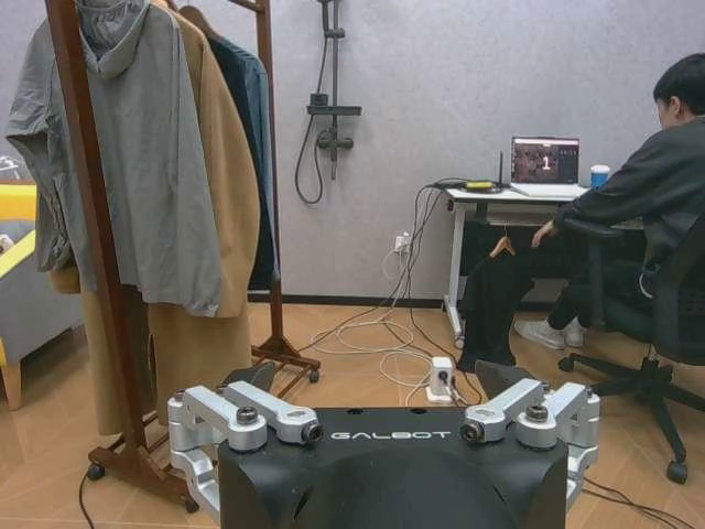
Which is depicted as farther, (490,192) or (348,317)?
(348,317)

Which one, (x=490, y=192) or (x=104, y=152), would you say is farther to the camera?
(x=490, y=192)

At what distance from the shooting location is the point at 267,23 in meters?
1.450

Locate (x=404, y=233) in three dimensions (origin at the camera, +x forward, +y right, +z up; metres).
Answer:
(2.414, 0.277, 0.205)

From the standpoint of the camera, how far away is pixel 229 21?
6.998 feet

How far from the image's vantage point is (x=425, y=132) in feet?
7.392

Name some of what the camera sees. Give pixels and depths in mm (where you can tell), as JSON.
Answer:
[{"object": "white power strip", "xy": [443, 378], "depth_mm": 1642}, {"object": "small white desk", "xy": [518, 195], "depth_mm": 1893}, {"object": "light wooden hanger", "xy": [502, 246]}]

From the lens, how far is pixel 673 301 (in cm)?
121.4

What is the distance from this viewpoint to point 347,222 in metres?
2.408

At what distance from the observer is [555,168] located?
2.095m

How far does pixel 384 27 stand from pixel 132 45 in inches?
62.02

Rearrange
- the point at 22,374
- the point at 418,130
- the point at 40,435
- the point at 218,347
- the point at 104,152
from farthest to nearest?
the point at 418,130 > the point at 22,374 > the point at 40,435 > the point at 218,347 > the point at 104,152

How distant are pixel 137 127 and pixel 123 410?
70.0 cm

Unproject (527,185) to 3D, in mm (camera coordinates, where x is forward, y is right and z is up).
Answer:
(2077, 827, 405)

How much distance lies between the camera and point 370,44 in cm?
213.8

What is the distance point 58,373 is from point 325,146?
5.177 ft

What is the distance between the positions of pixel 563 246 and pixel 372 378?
3.963ft

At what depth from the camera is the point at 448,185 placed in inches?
82.02
